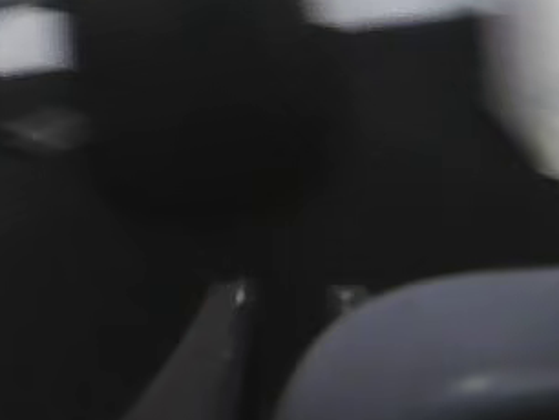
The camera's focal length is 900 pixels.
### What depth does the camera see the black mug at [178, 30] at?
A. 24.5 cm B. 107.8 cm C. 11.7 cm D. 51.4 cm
A.

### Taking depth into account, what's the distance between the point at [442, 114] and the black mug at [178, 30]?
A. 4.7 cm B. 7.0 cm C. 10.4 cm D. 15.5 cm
C.

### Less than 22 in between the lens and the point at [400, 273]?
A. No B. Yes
B.

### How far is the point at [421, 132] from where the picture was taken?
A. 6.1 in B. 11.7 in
B.

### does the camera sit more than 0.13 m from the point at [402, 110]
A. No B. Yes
B.

